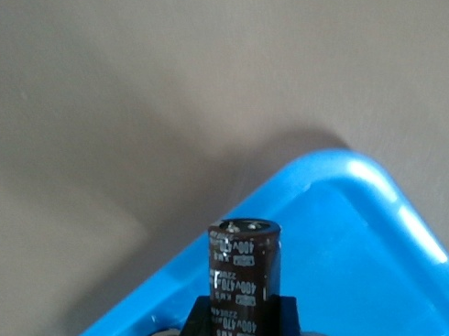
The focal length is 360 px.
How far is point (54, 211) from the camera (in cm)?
20.4
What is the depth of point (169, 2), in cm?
17.2
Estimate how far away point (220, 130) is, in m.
0.19
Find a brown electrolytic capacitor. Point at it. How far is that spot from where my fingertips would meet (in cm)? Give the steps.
Where the fingertips would meet: at (245, 329), depth ≈ 16.4 cm
Brown electrolytic capacitor: at (245, 246), depth ≈ 13.2 cm
Ahead = object depth − fingertip depth = 13.2 − 16.4 = -3.2 cm
Right of the fingertips ≈ 0.2 cm
Down from the fingertips ≈ -4.3 cm
Straight-line distance = √(ahead² + right² + down²) = √((-3.2)² + 0.2² + (-4.3)²) = 5.4 cm
